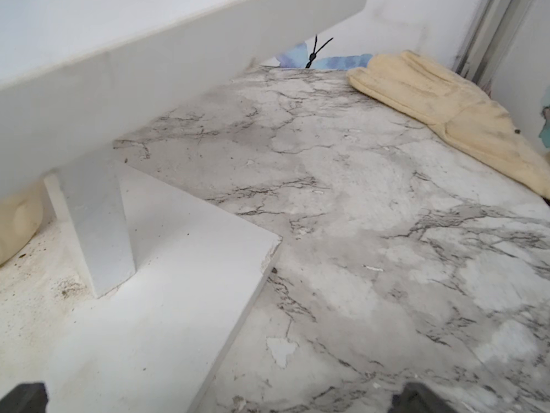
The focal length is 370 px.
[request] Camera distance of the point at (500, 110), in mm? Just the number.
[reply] 376
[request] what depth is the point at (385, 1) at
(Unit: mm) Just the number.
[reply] 426
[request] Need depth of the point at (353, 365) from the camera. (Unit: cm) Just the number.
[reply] 19.8
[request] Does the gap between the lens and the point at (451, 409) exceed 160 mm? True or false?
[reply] False
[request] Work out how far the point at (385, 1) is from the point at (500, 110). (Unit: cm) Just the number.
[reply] 16.0
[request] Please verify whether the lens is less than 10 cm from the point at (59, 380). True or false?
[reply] False
